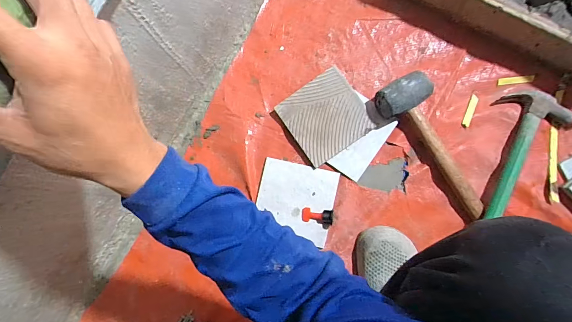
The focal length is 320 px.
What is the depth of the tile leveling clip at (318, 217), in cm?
61.6
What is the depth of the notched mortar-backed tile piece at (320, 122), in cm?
62.7
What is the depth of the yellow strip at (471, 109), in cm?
60.6
